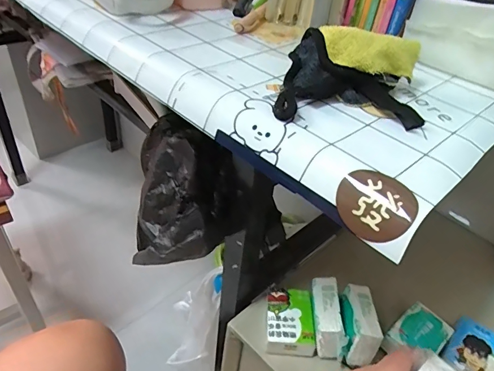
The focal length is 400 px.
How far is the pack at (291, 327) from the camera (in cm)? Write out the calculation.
Edges: (291, 288), (291, 355)
Actual size ≈ 7.7 cm
Size in pixels = 355 - 288 = 67 px
Depth = focal length · actual size / size in pixels = 400 · 7.7 / 67 = 46.0 cm
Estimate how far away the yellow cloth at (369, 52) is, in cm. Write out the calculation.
Edges: (320, 31), (420, 53)
Actual size ≈ 8.7 cm
Size in pixels = √((420 - 320)² + (53 - 31)²) = 102 px
Depth = focal length · actual size / size in pixels = 400 · 8.7 / 102 = 34.1 cm
